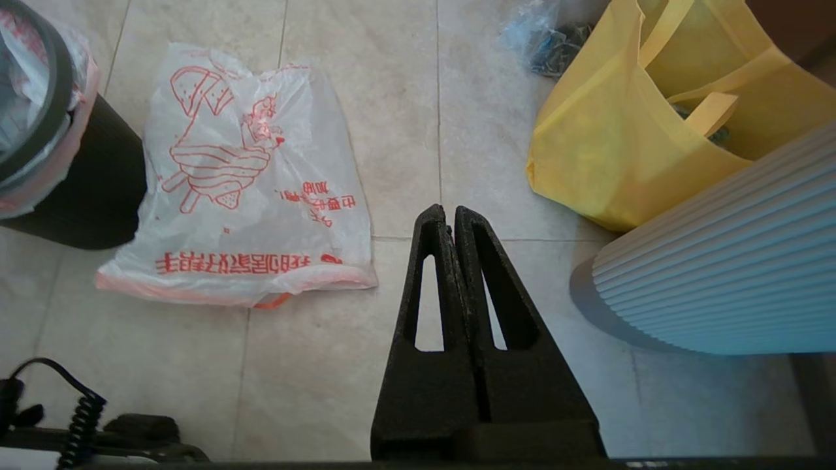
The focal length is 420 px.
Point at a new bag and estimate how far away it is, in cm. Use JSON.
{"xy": [241, 189], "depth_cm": 61.1}
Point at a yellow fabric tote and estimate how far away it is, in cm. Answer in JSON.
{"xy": [620, 130], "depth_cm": 54.0}
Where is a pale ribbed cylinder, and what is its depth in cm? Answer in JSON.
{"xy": [724, 261], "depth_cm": 38.2}
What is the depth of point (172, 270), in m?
0.550
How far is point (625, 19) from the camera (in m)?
0.465
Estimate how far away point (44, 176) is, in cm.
45.1
